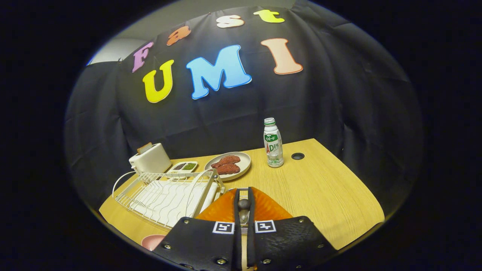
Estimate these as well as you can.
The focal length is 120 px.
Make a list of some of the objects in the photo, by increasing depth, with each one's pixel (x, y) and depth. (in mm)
1. white wire dish rack: [161, 200]; 306 mm
2. white green bottle: [272, 138]; 371 mm
3. brown cooked meat: [226, 168]; 442 mm
4. white round plate: [244, 164]; 475 mm
5. white toaster: [155, 160]; 481 mm
6. blue letter: [228, 61]; 485 mm
7. brown cooked meat: [231, 159]; 512 mm
8. yellow letter: [153, 95]; 575 mm

